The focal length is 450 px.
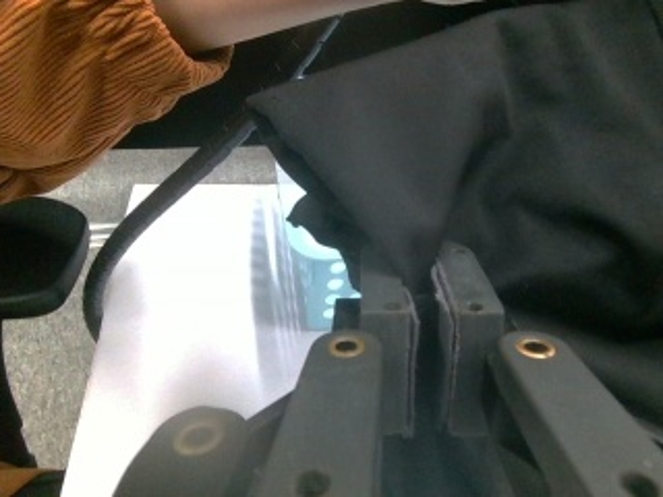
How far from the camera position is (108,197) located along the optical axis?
4.617 ft

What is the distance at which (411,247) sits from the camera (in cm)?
9.9

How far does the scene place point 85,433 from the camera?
25.8cm

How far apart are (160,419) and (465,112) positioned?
0.786ft

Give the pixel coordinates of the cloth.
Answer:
[558,187]

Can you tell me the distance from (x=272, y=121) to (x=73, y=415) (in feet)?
3.39

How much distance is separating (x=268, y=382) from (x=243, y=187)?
192 millimetres

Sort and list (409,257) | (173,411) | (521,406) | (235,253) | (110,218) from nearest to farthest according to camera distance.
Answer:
(521,406) → (409,257) → (173,411) → (235,253) → (110,218)

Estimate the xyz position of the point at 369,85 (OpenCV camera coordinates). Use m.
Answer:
(0.010, -0.041, 0.114)

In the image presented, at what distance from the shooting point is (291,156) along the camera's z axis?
107 millimetres

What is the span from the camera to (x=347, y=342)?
73 millimetres

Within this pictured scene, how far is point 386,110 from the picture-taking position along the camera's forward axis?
0.11m

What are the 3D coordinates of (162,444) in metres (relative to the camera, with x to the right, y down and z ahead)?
(-0.020, 0.024, 0.057)

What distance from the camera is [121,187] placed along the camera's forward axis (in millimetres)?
1439

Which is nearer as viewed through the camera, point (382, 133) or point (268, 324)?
point (382, 133)

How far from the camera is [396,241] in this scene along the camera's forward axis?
0.10 metres

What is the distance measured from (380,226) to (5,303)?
0.25m

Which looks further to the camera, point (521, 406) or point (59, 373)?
point (59, 373)
